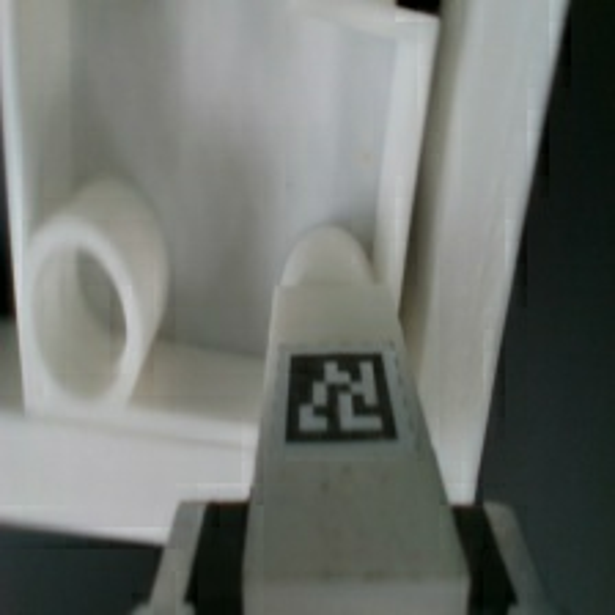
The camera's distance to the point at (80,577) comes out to 17 centimeters.
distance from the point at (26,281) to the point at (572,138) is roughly 16 centimeters
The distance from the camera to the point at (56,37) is 12 centimeters.
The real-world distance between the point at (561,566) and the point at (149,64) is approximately 18 centimeters.
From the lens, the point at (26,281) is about 11 centimeters away.
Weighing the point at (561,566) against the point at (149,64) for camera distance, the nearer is the point at (149,64).
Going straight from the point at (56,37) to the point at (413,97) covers 10 centimeters.
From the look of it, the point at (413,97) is 11 centimeters from the camera.
